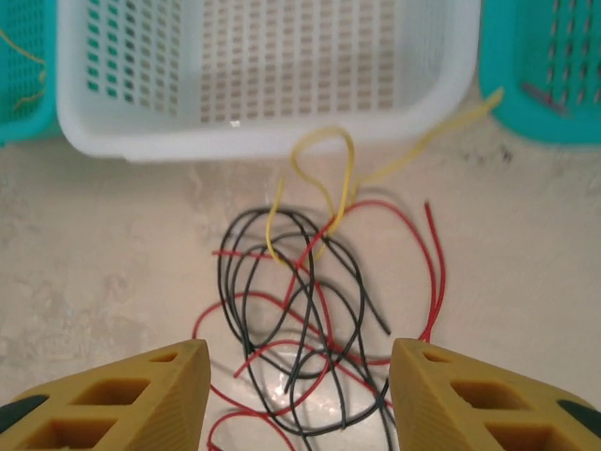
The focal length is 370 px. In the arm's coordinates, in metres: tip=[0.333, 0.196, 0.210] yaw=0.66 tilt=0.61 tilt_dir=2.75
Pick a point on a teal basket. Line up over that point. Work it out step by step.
Teal basket: at (541, 44)
Where the gripper would land: (390, 281)
Offset right in the picture ≈ 0.103 m
Offset up in the picture ≈ 0.161 m
Picture right, in the arm's axes = (cos(yaw), sin(yaw)) = (cos(0.66), sin(0.66)) = (0.790, 0.613)
Picture up, in the arm's axes = (-sin(yaw), cos(yaw)) = (-0.613, 0.790)
Move = offset right * picture right + offset up * picture up = 0.103 * (0.790, 0.613) + 0.161 * (-0.613, 0.790) = (-0.017, 0.190) m
New position = tip + move = (0.333, 0.196) + (-0.017, 0.190) = (0.316, 0.386) m
Length of the move = sqrt((-0.017)^2 + 0.190^2) = 0.191 m
Lined up before the move (within 0.02 m)? 0.191 >= 0.02, so no
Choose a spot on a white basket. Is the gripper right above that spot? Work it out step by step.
White basket: at (165, 79)
Where the gripper would land: (390, 281)
Offset right in the picture ≈ -0.180 m
Offset up in the picture ≈ 0.169 m
Picture right, in the arm's axes = (cos(yaw), sin(yaw)) = (cos(0.66), sin(0.66)) = (0.790, 0.613)
Picture up, in the arm's axes = (-sin(yaw), cos(yaw)) = (-0.613, 0.790)
Move = offset right * picture right + offset up * picture up = -0.180 * (0.790, 0.613) + 0.169 * (-0.613, 0.790) = (-0.246, 0.023) m
New position = tip + move = (0.333, 0.196) + (-0.246, 0.023) = (0.087, 0.219) m
Length of the move = sqrt((-0.246)^2 + 0.023^2) = 0.247 m
Lined up (within 0.02 m)? 0.247 >= 0.02, so no
